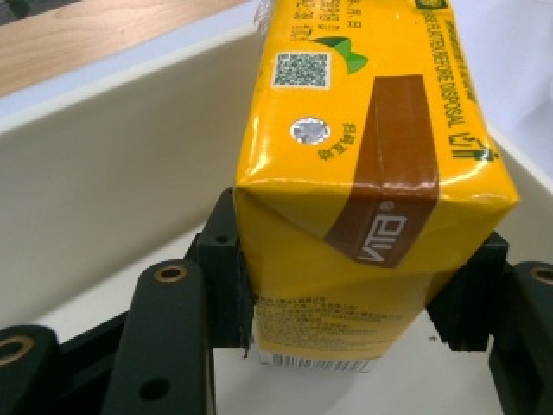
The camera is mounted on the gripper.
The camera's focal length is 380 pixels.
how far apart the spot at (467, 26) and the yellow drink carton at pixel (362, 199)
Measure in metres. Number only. 0.253
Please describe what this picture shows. A black two-fingered gripper holds a yellow drink carton with a brown stripe above a white, tray-like container.
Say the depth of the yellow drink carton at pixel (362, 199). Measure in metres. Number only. 0.058
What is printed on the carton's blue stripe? The stripe is brown, not blue; it bears white lettering.
